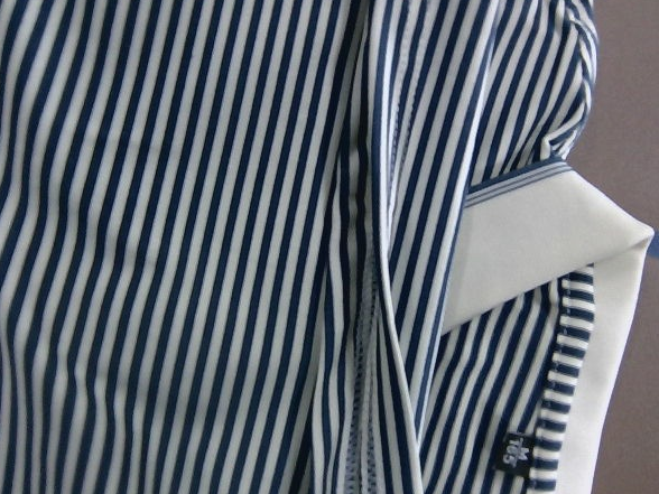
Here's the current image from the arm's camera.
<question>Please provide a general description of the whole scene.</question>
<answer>The photo is a close view of a garment with navy and white stripes, which fills most of the frame and has visible folds and seams. A plain white section with a pointed corner lies at the right, and a small dark tag is attached near the lower right. The surface behind the garment is a plain greyish brown.</answer>
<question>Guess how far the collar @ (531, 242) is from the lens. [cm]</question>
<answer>17.6</answer>
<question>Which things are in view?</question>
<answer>A striped garment, its small tag, and a brownish surface.</answer>
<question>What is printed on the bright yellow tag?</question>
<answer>The tag is dark, with light characters including "165".</answer>
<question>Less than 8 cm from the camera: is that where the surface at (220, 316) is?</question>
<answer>no</answer>
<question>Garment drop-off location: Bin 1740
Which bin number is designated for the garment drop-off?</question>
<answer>The garment drop-off is designated as Bin 1740.</answer>
